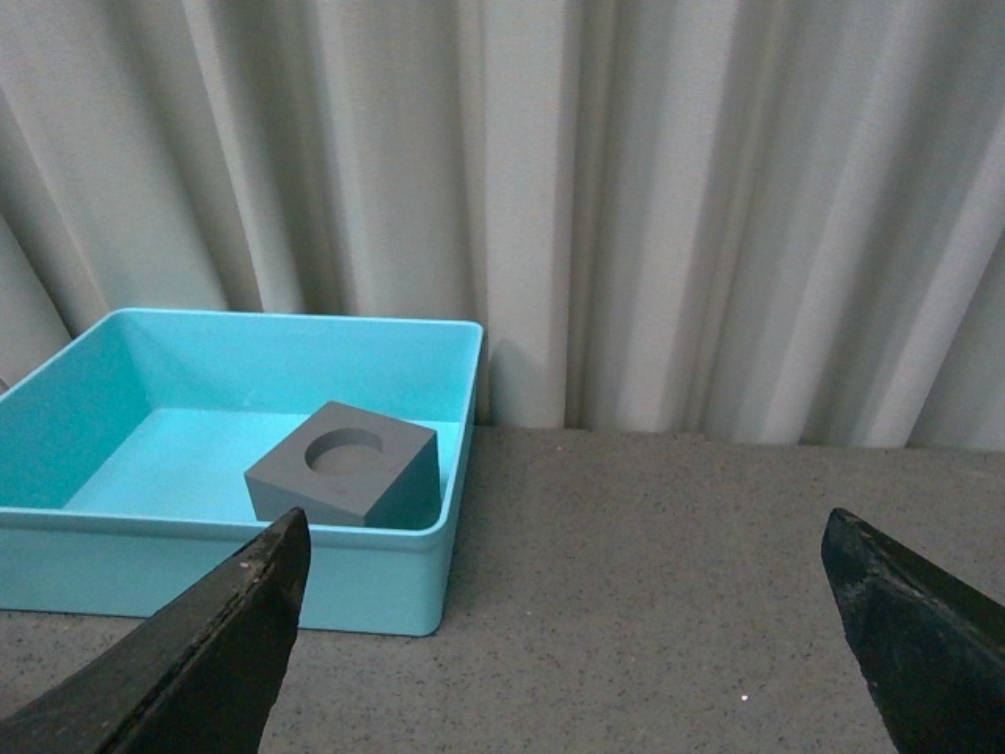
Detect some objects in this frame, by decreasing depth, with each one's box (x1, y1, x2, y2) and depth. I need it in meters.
turquoise plastic bin: [0, 309, 482, 636], 0.523 m
gray curtain: [0, 0, 1005, 449], 0.498 m
gray block: [245, 402, 441, 529], 0.412 m

